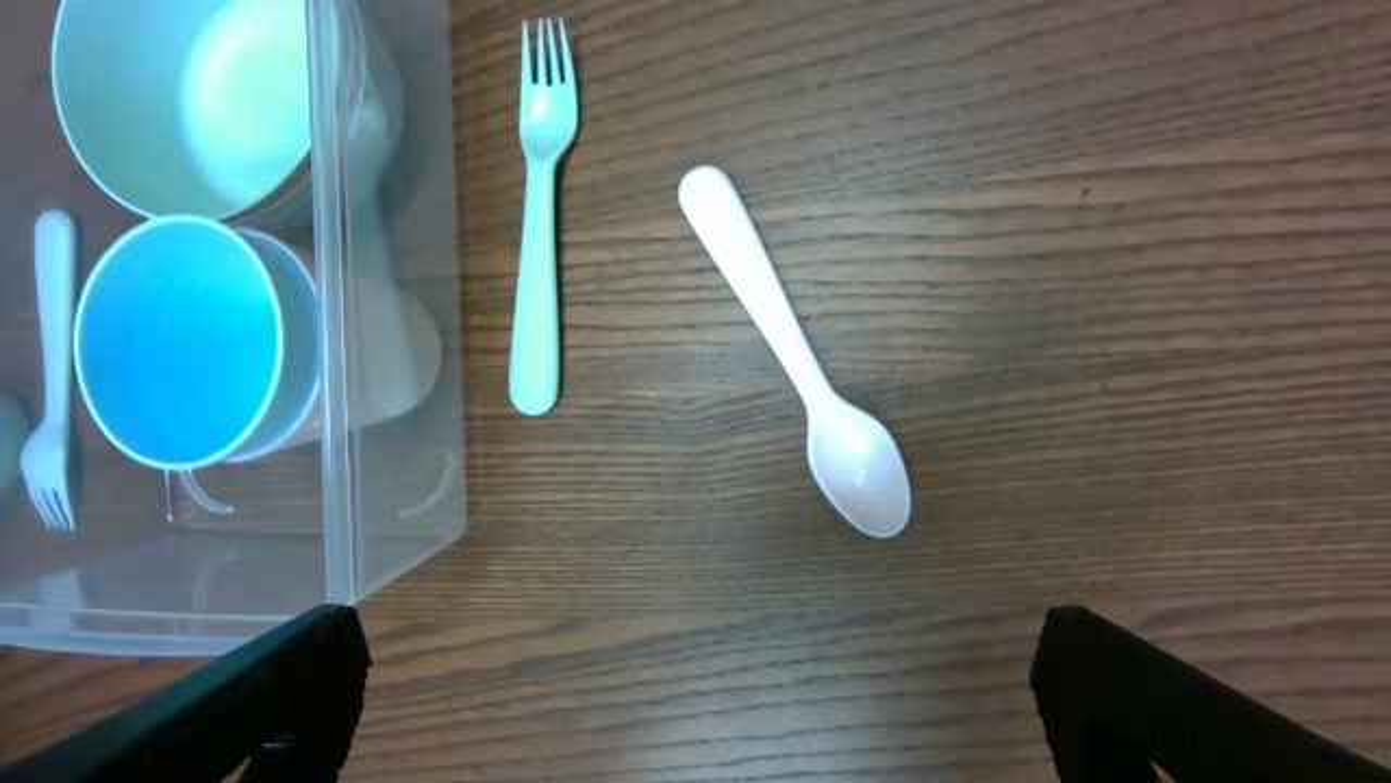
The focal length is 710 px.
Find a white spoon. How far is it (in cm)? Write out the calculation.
Position in the image: (853, 453)
Endpoints: (707, 165), (890, 533)
Size in the image = sqrt((890 - 707)**2 + (533 - 165)**2) = 411 px
Physical size ~ 15.8 cm
Depth = focal length * physical size / size in the image = 710 * 15.8 / 411 = 27.3 cm
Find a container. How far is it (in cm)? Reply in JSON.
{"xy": [205, 551], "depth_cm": 32.8}
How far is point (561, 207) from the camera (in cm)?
29.7
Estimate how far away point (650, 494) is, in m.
0.29
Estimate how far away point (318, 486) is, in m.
0.32
